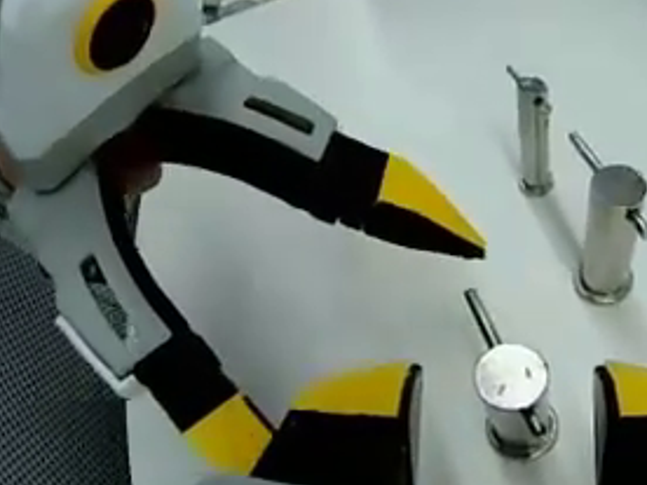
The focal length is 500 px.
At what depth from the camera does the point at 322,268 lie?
0.804ft

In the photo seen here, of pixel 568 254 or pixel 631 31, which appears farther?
pixel 631 31

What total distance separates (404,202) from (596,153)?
0.131 meters

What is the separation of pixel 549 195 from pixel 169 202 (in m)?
0.231

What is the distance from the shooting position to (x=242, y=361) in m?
0.229

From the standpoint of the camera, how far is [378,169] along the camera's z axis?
0.172 metres

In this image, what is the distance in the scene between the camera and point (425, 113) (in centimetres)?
28.8

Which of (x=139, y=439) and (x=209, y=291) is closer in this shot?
(x=139, y=439)

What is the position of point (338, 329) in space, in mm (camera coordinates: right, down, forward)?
(6, 39, 222)

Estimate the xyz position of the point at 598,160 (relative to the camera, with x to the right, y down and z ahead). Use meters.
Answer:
(0.138, -0.039, 0.221)

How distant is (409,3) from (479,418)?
1.118 ft

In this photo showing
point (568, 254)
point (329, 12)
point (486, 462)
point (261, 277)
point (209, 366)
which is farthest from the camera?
point (329, 12)

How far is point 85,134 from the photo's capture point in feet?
0.436

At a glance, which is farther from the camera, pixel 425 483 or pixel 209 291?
pixel 209 291

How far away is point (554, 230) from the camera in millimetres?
211

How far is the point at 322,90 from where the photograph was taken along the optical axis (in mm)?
337

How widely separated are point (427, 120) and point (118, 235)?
20.3 centimetres

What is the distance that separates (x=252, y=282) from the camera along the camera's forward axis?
255mm

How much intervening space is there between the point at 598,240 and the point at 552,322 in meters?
0.047

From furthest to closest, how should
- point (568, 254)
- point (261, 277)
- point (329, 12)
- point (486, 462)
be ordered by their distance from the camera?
point (329, 12), point (261, 277), point (568, 254), point (486, 462)

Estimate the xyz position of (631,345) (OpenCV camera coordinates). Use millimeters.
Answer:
(117, 46, 167)

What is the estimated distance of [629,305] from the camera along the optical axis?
17.6 cm
